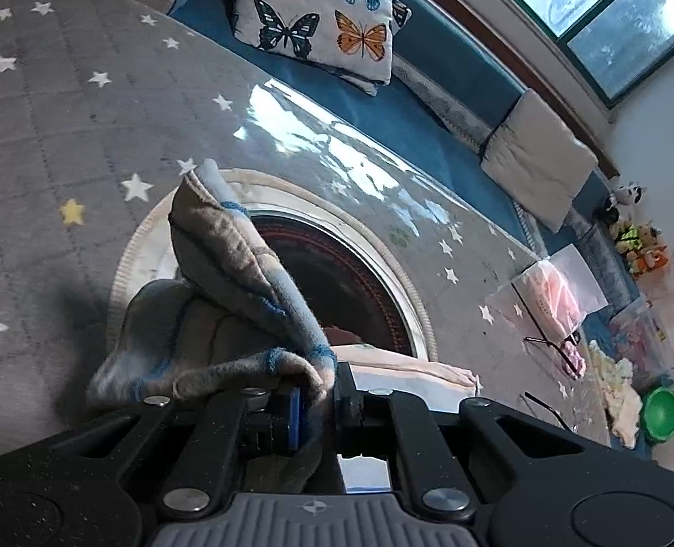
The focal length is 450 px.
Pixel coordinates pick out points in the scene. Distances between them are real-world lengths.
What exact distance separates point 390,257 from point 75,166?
0.329 meters

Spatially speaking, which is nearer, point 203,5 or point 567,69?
point 203,5

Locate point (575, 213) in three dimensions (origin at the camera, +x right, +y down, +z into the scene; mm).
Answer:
(1324, -327, 2198)

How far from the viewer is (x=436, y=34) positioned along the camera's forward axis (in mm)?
1641

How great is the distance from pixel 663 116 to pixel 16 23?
3.172 m

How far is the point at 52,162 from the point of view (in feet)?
0.931

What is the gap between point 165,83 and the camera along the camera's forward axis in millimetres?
409

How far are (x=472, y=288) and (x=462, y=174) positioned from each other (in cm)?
127.9

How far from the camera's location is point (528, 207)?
78.60 inches

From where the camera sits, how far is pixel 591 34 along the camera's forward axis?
2245mm

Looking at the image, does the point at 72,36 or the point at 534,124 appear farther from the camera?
the point at 534,124

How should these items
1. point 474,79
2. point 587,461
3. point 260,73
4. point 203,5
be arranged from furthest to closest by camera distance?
point 474,79 > point 203,5 > point 260,73 > point 587,461

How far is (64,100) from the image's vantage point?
1.038ft

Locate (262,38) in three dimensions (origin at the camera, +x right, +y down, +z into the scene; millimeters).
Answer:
(-224, -729, 1231)

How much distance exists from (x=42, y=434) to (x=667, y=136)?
309.7 cm

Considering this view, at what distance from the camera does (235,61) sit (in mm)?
512

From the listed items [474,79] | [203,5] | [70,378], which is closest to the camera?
[70,378]

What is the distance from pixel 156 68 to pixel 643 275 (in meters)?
2.481

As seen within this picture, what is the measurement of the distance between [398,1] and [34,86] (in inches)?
63.40

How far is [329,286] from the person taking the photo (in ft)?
1.337

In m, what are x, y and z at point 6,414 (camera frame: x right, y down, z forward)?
(-0.182, 0.080, 0.188)

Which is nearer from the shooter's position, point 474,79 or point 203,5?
point 203,5

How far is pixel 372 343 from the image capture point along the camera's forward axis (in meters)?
0.402
